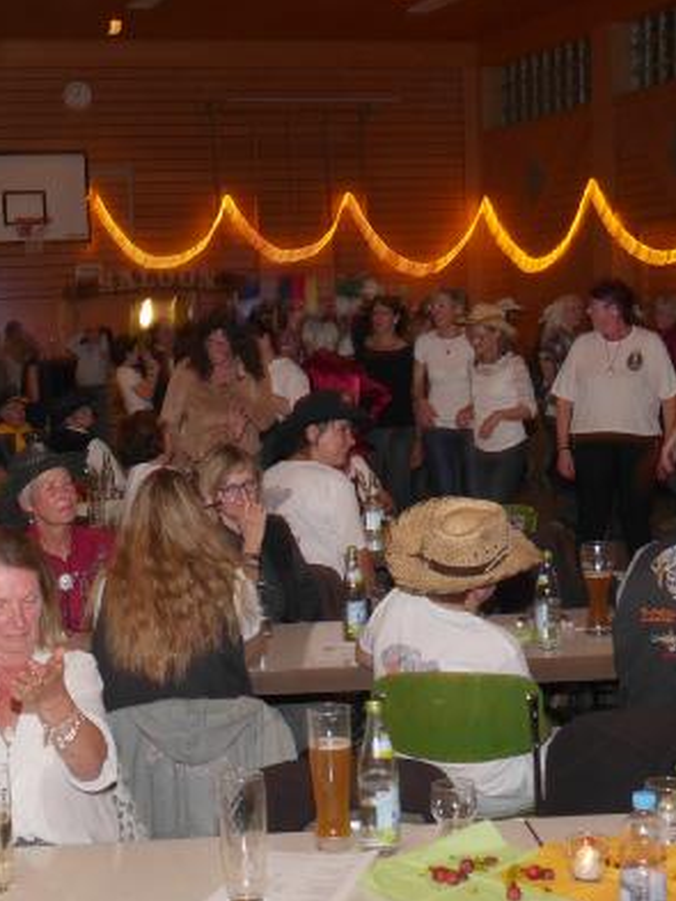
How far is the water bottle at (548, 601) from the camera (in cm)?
397.0
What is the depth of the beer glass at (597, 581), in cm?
415.0
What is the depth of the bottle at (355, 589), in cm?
413.3
